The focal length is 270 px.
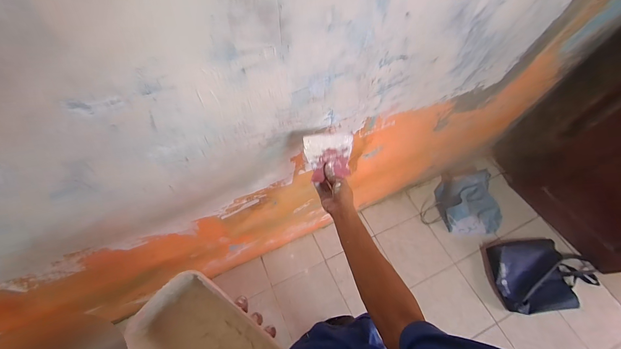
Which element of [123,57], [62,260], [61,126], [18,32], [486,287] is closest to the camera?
[18,32]

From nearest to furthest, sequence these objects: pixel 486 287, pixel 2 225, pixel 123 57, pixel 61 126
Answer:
pixel 123 57
pixel 61 126
pixel 2 225
pixel 486 287

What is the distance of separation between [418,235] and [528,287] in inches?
21.11

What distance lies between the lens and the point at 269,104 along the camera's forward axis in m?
0.502

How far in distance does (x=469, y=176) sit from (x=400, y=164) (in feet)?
2.180

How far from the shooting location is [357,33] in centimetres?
45.7

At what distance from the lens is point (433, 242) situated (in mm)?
1427

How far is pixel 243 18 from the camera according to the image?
1.163 feet

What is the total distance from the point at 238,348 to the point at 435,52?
67.8 cm

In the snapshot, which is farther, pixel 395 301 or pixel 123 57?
pixel 395 301

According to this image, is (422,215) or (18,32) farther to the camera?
(422,215)

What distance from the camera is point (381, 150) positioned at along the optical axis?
938mm

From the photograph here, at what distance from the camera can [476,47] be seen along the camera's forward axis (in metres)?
0.651

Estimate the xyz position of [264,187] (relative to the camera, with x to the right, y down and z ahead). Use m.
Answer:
(-0.132, 0.037, 0.774)

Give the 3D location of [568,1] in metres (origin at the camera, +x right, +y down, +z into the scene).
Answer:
(0.622, -0.417, 0.647)

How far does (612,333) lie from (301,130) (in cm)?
175.2

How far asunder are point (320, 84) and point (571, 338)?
1666mm

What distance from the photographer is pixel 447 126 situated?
104.4cm

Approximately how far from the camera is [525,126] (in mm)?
1322

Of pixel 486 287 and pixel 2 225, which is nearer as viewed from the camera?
pixel 2 225

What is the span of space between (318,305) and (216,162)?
101.0cm

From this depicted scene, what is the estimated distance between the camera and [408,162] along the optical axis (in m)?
1.176

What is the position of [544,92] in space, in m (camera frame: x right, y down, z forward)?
(0.957, -0.338, 1.101)
